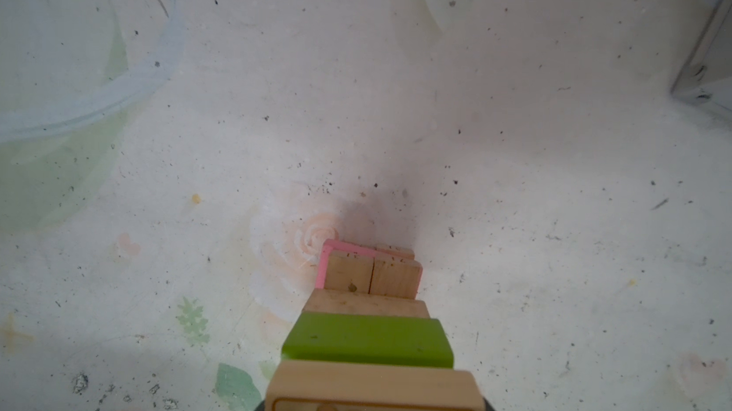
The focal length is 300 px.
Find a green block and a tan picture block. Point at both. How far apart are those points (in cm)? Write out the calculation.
Green block: at (400, 341), depth ≈ 10.9 cm
Tan picture block: at (350, 268), depth ≈ 15.8 cm
Gap across the image ≈ 3.1 cm
Depth gap = 15.8 − 10.9 = 4.9 cm
Straight-line distance = √(gap across the image² + depth gap²) = √(3.1² + 4.9²) = 5.8 cm
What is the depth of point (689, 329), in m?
0.21
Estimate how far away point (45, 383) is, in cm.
22.8
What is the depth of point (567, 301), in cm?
20.4
